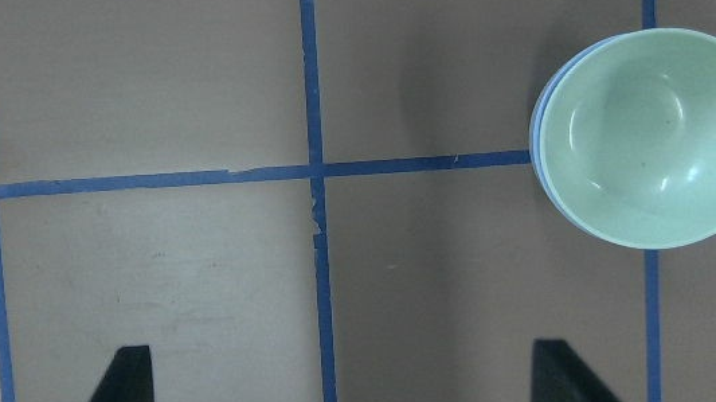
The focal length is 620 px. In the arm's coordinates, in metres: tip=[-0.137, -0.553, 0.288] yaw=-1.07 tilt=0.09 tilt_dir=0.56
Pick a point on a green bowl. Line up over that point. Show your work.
Green bowl: pixel (625, 116)
Going straight down, the gripper lands at: (312, 202)
Error right in the image ≈ 0.221 m
Error up in the image ≈ 0.058 m
Image right, in the arm's axes = (cos(yaw), sin(yaw)) = (cos(-1.07), sin(-1.07)) = (0.480, -0.877)
Image up, in the arm's axes = (-sin(yaw), cos(yaw)) = (0.877, 0.480)
Move = error right × image right + error up × image up = 0.221 × (0.480, -0.877) + 0.058 × (0.877, 0.480) = (0.157, -0.166) m
Target = tip + move = (-0.137, -0.553) + (0.157, -0.166) = (0.020, -0.719) m
Distance to move = √(0.157² + (-0.166)²) = 0.228 m
Lined up before moving (within 0.02 m)? 0.228 ≥ 0.02, so no
